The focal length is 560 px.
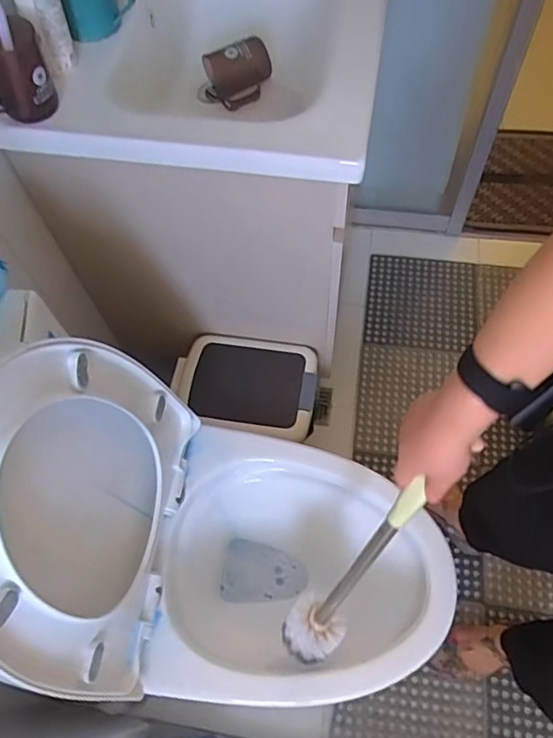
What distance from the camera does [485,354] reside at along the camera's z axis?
42.8cm

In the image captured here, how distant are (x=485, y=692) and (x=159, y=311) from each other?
3.180 ft

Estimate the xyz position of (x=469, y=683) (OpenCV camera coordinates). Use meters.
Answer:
(0.375, 0.607, 1.103)

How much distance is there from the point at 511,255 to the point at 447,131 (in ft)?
1.291

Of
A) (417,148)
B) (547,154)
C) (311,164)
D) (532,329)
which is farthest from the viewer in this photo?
(547,154)

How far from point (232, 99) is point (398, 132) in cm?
67.4

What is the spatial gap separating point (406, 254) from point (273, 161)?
3.705ft

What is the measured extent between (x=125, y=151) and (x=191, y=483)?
504mm

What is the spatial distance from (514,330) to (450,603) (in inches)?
22.30

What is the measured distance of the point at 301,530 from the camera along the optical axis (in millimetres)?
1011

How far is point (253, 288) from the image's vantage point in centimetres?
96.4

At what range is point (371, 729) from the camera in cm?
107.9

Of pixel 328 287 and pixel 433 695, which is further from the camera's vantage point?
pixel 433 695

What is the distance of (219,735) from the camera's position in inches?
42.09

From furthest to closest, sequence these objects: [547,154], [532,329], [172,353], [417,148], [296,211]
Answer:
[547,154] > [417,148] > [172,353] > [296,211] > [532,329]

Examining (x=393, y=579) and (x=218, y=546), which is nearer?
(x=393, y=579)

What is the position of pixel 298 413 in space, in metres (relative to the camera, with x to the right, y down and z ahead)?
(0.041, 0.079, 1.001)

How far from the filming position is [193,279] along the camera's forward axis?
975 millimetres

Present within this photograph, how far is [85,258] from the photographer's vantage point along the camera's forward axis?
94.8 centimetres

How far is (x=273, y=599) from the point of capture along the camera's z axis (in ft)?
3.238

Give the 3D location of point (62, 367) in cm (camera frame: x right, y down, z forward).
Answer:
(-22.3, -0.2, 59.0)

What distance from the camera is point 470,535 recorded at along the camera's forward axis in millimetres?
1079

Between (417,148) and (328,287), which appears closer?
(328,287)
